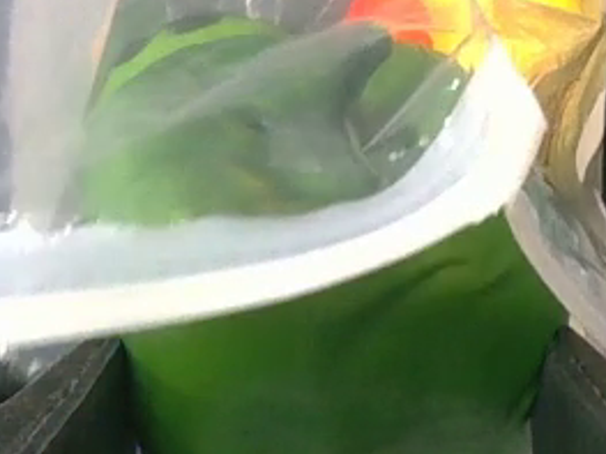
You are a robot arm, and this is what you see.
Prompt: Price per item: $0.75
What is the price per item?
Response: The price per item is $0.75.

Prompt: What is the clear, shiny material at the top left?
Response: Clear plastic

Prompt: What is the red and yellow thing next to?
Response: The red and yellow thing is next to a green object behind clear plastic.

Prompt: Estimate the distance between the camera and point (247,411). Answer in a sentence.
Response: Relative to the camera, point (247,411) sits at a depth of 12.6 cm.

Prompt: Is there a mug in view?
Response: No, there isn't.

